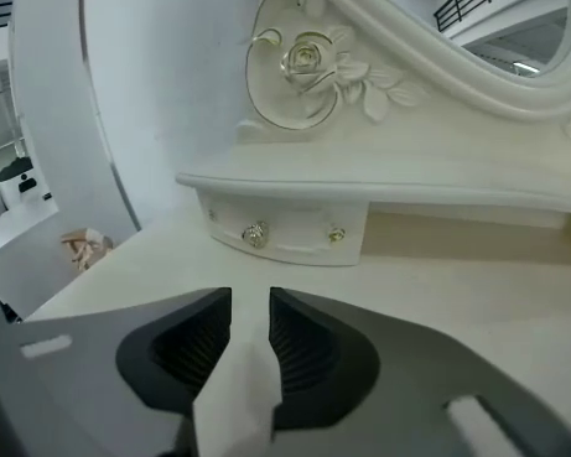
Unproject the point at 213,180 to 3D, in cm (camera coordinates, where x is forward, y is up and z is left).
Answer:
(15.4, 4.3, 6.3)

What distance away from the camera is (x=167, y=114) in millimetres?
329

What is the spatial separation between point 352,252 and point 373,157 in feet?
0.299

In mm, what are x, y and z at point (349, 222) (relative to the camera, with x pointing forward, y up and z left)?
(157, 5, -54)

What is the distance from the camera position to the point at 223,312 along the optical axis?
0.315ft

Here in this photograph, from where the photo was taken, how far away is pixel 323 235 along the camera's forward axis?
0.170m

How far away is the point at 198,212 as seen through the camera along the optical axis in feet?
0.968

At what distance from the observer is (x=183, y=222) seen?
272 mm

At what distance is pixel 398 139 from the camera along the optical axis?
19.7 cm

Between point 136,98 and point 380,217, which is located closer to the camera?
point 380,217

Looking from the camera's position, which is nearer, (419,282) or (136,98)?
(419,282)

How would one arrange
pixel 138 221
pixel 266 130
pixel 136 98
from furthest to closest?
1. pixel 138 221
2. pixel 136 98
3. pixel 266 130

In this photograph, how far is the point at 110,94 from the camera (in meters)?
0.350

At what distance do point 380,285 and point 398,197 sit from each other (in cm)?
9.1

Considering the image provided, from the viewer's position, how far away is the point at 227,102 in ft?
0.902

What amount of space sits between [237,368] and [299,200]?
0.134 m

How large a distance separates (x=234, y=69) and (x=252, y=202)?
0.255m

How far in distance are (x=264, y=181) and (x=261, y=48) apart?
0.623ft

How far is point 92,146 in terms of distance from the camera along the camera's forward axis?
0.437 m

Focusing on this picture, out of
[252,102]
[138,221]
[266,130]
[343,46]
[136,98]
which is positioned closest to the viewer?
[343,46]

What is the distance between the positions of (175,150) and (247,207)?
0.354 meters

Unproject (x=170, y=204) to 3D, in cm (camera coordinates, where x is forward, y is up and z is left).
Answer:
(50.2, 6.6, 35.2)

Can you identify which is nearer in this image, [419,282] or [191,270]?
[419,282]
